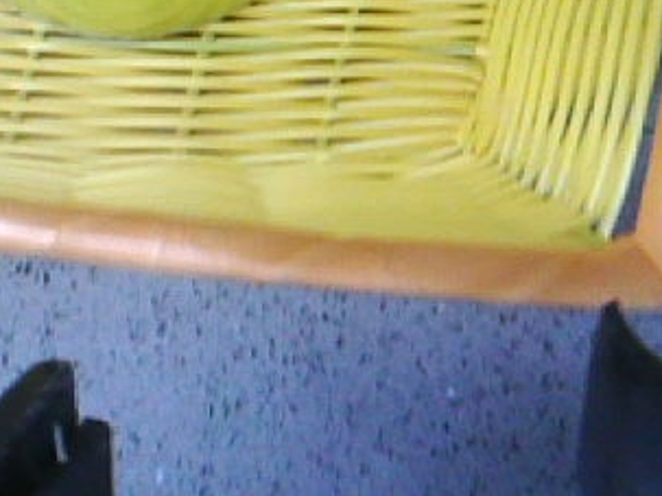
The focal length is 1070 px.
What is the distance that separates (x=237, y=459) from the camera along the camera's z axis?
0.863ft

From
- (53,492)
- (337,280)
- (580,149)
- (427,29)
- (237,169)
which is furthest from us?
(427,29)

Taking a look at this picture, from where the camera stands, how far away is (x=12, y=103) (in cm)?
26.8

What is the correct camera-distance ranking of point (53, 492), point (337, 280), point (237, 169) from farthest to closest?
point (237, 169) > point (337, 280) > point (53, 492)

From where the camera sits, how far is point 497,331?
27.2 centimetres

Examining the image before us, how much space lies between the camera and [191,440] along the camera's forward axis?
0.865 feet

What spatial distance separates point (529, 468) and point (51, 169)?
136 mm

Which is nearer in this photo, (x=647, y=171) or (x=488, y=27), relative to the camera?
(x=647, y=171)

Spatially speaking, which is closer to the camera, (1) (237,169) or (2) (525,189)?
(2) (525,189)

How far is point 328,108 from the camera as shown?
0.273m

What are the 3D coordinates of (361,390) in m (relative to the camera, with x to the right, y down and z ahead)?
(0.007, 0.034, 0.268)

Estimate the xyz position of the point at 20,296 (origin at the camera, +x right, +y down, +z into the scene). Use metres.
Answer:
(-0.077, 0.012, 0.270)

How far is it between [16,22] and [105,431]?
18.1 cm

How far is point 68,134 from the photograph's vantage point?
0.268 m

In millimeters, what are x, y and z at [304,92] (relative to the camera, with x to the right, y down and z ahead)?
(-7, -40, 274)

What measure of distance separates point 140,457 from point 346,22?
0.121 m

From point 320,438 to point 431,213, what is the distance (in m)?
0.066

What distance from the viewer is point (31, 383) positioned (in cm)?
10.7

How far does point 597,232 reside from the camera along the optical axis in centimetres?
22.1

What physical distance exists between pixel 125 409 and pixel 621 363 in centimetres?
17.7

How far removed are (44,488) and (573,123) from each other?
17.3 centimetres

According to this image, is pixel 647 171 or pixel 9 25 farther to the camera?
pixel 9 25

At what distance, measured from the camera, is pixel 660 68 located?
0.227m
